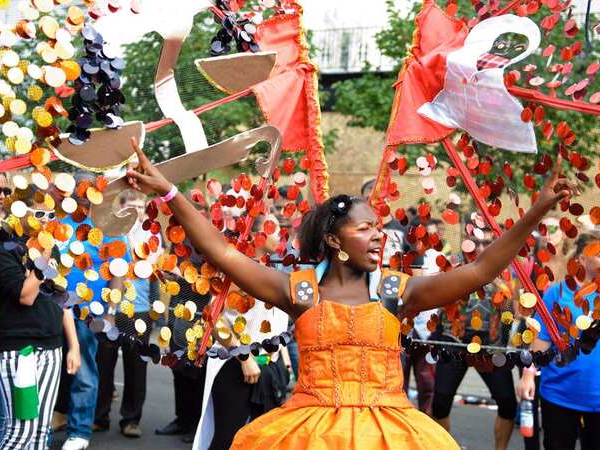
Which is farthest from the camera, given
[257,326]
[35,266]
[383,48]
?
[383,48]

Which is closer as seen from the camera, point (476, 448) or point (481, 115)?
point (481, 115)

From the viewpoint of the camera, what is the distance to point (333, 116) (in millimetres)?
19943

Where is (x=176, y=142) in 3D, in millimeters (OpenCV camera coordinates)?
(-543, -363, 4512)

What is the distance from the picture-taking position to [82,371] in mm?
7482

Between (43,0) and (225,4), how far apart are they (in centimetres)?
95

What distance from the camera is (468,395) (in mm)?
11034

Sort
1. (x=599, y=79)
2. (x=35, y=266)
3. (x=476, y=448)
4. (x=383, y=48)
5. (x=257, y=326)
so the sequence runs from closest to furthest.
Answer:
(x=35, y=266), (x=257, y=326), (x=476, y=448), (x=599, y=79), (x=383, y=48)

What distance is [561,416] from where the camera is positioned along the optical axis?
5682 millimetres

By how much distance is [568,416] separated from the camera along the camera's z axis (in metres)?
5.67

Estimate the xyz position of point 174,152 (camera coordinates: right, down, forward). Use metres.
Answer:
(-0.55, -0.32, 4.53)

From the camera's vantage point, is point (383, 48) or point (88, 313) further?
point (383, 48)

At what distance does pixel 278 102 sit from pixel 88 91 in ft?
3.24

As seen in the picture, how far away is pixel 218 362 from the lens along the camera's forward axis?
557 centimetres

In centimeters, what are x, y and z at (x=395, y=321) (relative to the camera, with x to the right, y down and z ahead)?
(37, 37, 391)

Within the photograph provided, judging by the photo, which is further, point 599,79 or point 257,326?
point 599,79

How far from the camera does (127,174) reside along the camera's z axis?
3.96m

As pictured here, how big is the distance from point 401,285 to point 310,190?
1.11 meters

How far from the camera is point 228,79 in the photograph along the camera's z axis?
4659mm

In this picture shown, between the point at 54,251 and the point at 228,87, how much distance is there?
118cm

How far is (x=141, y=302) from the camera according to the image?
561 centimetres

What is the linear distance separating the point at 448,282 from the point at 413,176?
7.93 feet

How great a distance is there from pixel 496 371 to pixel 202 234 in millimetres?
3801
